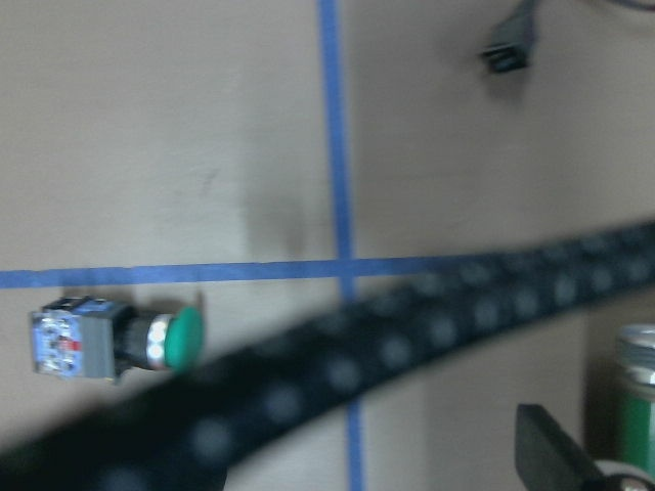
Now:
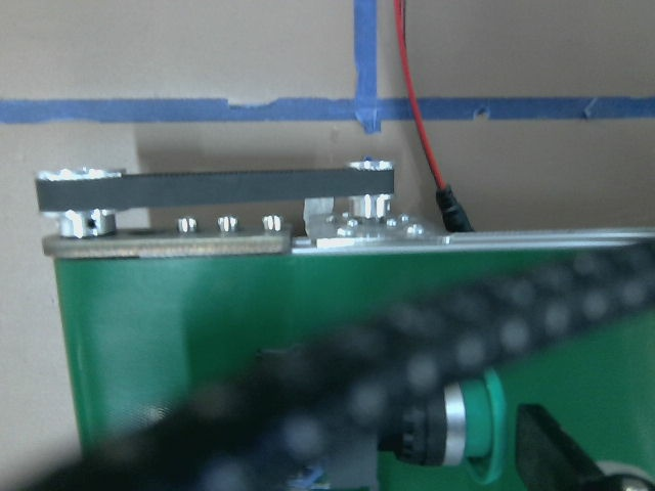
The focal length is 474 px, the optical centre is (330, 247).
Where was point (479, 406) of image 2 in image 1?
out of view
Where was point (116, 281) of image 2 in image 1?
out of view
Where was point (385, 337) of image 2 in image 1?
moved
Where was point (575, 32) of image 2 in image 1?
out of view
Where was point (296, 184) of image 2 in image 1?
out of view
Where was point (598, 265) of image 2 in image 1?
moved
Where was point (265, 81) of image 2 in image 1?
out of view
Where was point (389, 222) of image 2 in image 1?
out of view
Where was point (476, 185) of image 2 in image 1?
out of view
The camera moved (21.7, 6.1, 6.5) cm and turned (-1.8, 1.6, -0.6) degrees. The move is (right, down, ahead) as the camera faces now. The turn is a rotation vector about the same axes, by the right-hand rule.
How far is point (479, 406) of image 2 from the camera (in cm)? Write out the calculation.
In image 1: out of view, so can't triangulate
Depth by eye ~ 13.9 cm
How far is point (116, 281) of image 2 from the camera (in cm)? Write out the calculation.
In image 1: out of view, so can't triangulate
Depth by eye ~ 15.5 cm
